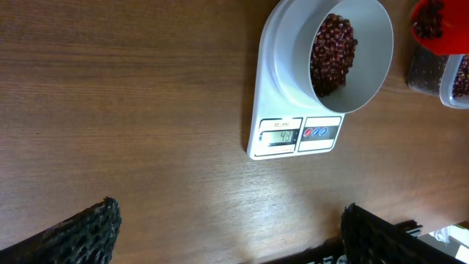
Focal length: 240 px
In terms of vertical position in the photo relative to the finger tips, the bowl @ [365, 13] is further up.
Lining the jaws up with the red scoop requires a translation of 6.9 inches to the right and 2.0 inches up.
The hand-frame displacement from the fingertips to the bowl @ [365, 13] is 5.7 inches to the right, 3.0 inches up and 8.6 inches forward.
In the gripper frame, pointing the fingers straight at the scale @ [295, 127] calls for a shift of 3.3 inches to the right and 2.7 inches down.
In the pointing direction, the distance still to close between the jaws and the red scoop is 5.2 inches.
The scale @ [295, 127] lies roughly 10.0 inches from the fingertips.
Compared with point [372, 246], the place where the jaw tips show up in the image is higher.
